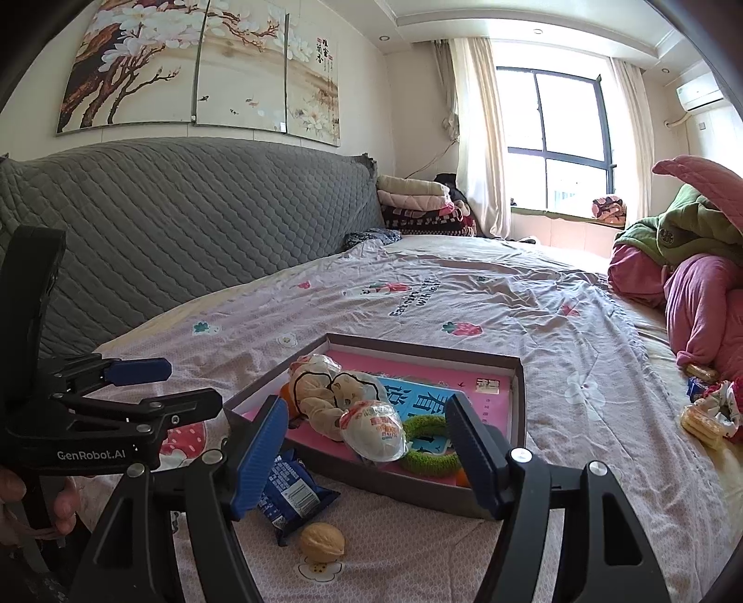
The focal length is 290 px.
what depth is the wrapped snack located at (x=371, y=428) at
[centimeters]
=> Depth: 21.2 cm.
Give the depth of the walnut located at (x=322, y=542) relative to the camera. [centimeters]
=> That's 15.5 cm.
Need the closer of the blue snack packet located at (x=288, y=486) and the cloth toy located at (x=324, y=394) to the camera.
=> The blue snack packet is the nearer one.
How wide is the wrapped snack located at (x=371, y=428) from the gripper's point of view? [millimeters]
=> 49 mm, roughly.
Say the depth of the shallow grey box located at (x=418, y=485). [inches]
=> Around 7.4 in.
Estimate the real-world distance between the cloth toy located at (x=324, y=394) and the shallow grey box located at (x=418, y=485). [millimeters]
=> Close to 135 mm.
